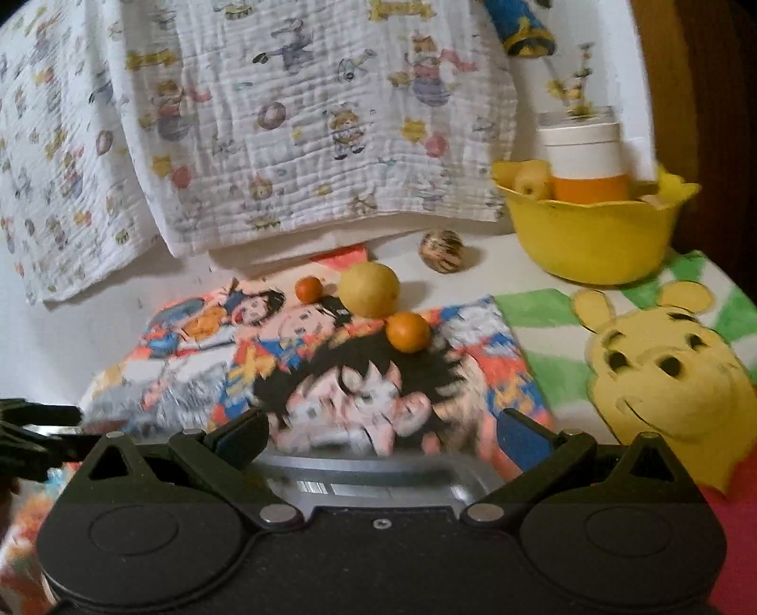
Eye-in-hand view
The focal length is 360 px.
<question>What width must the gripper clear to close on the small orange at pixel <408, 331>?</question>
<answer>36 millimetres</answer>
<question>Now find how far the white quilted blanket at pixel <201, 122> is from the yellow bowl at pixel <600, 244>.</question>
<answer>445 millimetres</answer>
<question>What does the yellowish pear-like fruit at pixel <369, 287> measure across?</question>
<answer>60 millimetres</answer>
